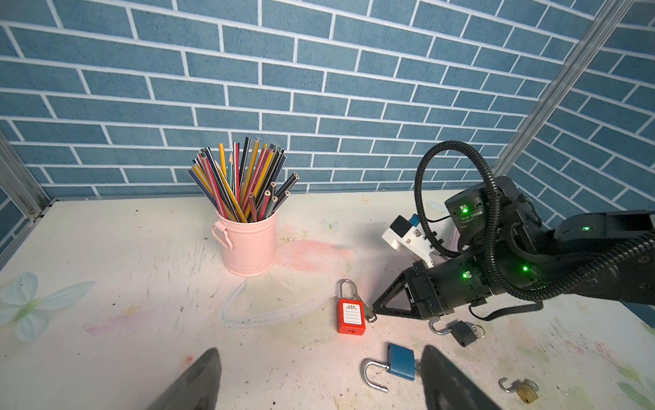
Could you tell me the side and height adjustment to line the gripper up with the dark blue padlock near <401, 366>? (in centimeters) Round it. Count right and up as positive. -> +12, -22
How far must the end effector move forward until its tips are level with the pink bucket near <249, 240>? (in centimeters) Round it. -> 23
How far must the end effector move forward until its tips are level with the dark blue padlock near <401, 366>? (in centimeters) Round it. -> 14
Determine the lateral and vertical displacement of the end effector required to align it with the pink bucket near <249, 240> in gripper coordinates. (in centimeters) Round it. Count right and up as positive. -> -10, -9
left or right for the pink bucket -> left
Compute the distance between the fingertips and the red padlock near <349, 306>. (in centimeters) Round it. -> 28
